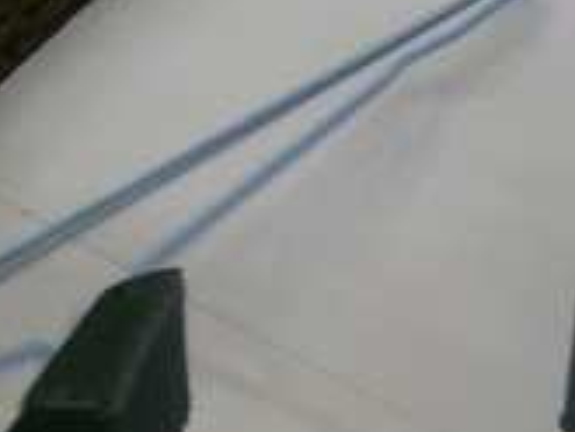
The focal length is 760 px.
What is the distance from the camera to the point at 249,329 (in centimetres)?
24.3

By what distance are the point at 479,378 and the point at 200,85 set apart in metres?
0.186

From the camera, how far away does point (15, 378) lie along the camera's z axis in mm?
263

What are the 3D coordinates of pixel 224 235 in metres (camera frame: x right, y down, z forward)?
(-0.022, 0.007, 0.272)

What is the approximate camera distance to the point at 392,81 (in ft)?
0.962

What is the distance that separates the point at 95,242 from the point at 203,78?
3.49 inches

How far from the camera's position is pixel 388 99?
28.9cm

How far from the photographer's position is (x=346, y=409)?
21.3cm

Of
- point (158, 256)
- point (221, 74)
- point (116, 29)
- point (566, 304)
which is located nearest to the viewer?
point (566, 304)

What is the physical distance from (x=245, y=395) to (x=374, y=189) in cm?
8.4

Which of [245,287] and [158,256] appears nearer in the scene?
[245,287]

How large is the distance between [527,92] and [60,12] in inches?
9.67

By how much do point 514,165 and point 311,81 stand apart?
0.315ft

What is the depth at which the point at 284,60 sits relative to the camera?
1.063 feet

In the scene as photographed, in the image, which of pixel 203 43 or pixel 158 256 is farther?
pixel 203 43

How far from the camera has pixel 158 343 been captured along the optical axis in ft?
0.286

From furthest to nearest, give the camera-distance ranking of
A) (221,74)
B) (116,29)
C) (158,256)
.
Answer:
1. (116,29)
2. (221,74)
3. (158,256)

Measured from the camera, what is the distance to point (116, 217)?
0.976ft

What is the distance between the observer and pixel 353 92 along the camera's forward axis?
0.297 metres

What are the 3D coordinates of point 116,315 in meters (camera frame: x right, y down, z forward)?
(-0.020, 0.012, 0.090)

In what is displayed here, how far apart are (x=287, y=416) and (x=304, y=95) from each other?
137 millimetres

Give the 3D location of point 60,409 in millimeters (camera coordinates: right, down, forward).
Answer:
(-21, 18, 69)
